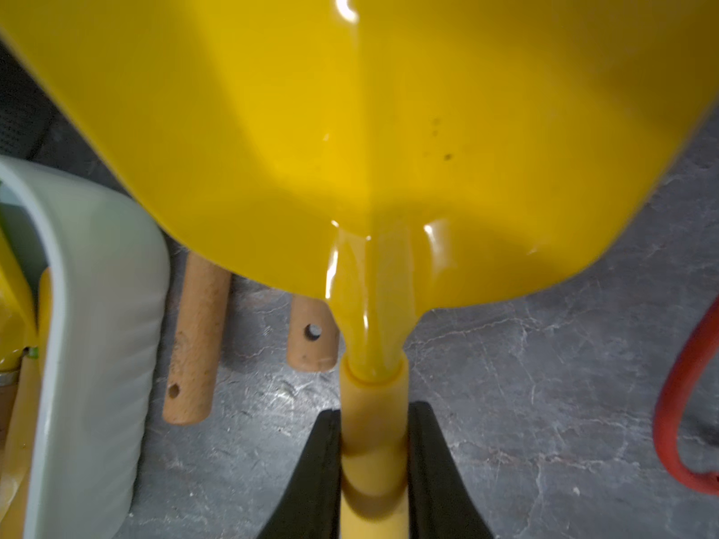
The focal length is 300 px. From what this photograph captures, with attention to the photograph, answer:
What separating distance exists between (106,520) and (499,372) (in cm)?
24.5

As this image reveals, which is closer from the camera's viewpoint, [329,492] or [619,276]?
[329,492]

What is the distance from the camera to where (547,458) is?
0.472ft

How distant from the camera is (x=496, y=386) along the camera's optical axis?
146mm

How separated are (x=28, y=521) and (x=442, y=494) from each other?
0.190 metres

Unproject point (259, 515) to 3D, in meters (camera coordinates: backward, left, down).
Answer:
(-0.193, 0.061, 0.141)

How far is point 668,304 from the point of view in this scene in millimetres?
124

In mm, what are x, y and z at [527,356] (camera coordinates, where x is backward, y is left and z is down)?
(-141, -80, 38)

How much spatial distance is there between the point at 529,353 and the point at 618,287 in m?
0.046

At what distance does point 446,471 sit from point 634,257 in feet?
0.402

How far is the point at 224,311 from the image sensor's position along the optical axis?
16.8 centimetres

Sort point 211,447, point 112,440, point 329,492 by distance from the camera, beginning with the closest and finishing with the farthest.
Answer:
1. point 329,492
2. point 112,440
3. point 211,447

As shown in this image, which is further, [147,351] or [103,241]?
[147,351]

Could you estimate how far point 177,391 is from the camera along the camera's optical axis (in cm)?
15.6

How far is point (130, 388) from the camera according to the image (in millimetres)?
178

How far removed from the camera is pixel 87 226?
136 millimetres

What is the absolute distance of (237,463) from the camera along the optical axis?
0.193 m

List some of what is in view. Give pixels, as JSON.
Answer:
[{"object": "yellow shovel", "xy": [368, 140]}]
